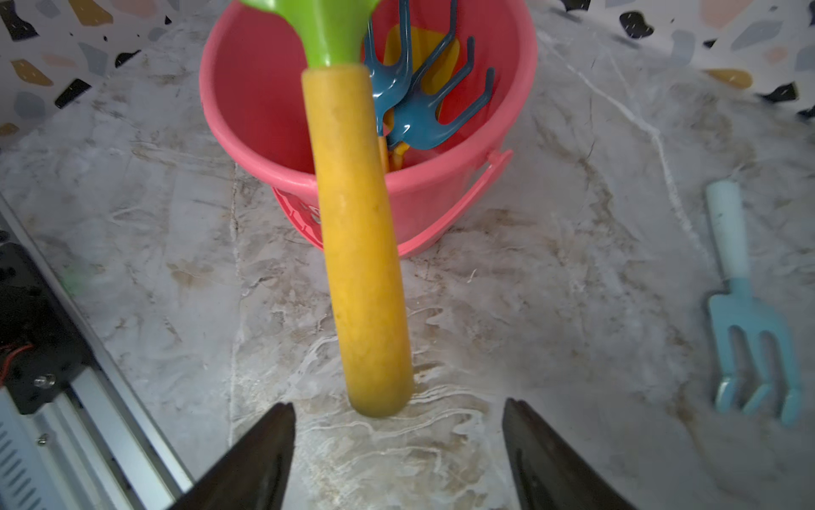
- In image coordinates, must the bucket at (253,62) move up or down to reach the yellow handle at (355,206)?
- down
- Looking at the image, is the yellow handle to the left or to the right of the gripper's fingertips?
- left
- Is the bucket at (253,62) at a larger or smaller distance from the camera than the yellow handle? Say farther or closer.
- farther
- In terms of horizontal position, is the gripper to the right of the bucket at (253,62)? (Y/N)
- Y
